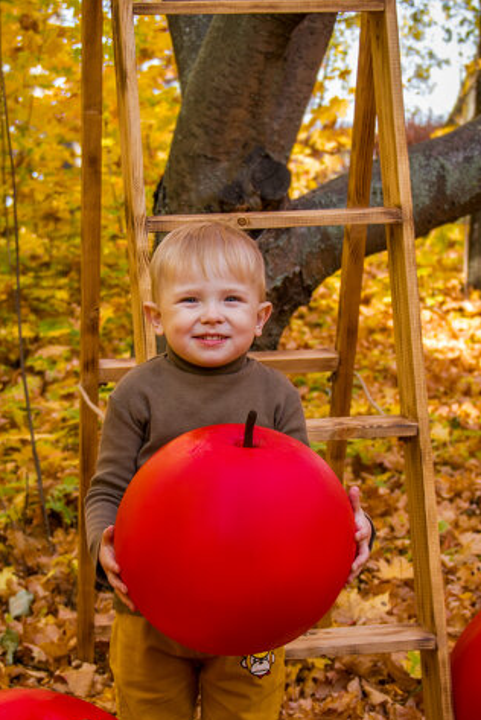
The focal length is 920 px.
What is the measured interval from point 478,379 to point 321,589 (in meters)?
5.62

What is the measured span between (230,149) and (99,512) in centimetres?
226

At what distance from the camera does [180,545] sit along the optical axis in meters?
1.68

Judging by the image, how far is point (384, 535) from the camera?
4.46 meters

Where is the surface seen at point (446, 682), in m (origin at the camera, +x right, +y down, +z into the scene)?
(0.58, 0.90, 2.51)

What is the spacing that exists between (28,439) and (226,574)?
3259mm

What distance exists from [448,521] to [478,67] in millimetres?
5695

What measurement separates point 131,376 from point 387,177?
1.04m

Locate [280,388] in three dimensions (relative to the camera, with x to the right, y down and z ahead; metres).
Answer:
(0.10, 0.07, 2.26)

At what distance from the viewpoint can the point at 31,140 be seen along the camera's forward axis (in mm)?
6383

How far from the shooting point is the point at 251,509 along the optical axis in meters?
1.67

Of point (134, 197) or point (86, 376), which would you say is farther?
point (86, 376)

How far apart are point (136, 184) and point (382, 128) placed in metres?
0.77

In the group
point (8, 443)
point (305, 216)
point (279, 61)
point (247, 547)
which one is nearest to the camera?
point (247, 547)

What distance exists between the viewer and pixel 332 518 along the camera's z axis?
1.76 m

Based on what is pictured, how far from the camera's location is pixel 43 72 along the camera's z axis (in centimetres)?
590

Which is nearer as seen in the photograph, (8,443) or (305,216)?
(305,216)

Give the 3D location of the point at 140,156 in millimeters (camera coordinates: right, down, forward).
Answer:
(-276, -558, 2587)

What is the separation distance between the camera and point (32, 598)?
146 inches

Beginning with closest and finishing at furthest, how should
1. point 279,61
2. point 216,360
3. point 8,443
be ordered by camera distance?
point 216,360, point 279,61, point 8,443

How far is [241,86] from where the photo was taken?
3.88 metres

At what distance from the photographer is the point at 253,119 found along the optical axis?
156 inches
